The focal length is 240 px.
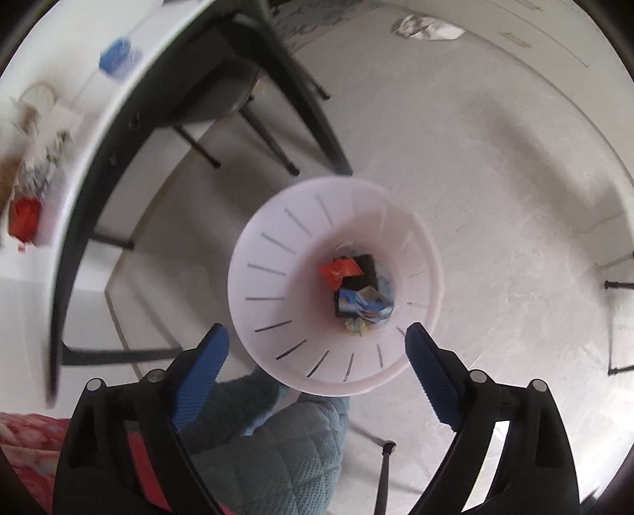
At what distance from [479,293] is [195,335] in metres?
1.099

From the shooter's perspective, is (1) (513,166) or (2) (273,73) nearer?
(2) (273,73)

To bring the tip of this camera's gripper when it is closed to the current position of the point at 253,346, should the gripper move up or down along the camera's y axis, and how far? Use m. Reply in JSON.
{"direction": "down", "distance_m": 0.068}

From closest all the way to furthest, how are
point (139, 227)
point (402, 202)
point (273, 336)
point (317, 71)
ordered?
point (402, 202) < point (273, 336) < point (317, 71) < point (139, 227)

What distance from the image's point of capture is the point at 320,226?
38.4 cm

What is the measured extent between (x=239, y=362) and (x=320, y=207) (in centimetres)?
74.0

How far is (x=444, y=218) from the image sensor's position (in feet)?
2.359

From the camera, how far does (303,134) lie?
915 millimetres

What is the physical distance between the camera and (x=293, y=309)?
0.412m

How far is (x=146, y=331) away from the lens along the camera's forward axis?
1038mm

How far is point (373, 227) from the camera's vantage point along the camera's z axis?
1.170 feet

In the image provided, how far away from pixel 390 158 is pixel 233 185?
64.9 centimetres

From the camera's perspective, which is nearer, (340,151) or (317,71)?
(340,151)

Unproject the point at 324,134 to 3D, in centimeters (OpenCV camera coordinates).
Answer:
(2.5, -33.7, 58.3)

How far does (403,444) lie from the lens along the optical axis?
64.4 centimetres

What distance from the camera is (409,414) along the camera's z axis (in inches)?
25.98

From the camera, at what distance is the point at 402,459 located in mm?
631

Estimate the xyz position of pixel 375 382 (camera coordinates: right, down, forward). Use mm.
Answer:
(66, 131, 237)

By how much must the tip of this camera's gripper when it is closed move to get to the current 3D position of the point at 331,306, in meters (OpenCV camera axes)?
(0.029, 0.048, 0.334)

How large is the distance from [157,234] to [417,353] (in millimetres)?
1329

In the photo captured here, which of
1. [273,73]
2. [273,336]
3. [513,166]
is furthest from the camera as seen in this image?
[513,166]

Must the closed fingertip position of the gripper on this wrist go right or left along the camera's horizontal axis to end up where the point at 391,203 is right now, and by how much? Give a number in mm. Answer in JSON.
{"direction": "right", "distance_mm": 85}

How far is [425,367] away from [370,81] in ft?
3.877

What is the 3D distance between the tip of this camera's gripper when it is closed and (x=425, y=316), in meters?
0.171

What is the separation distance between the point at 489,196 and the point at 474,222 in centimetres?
12.7

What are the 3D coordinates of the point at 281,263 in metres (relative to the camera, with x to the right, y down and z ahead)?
(-0.053, 0.002, 0.386)

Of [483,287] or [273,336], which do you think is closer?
[273,336]
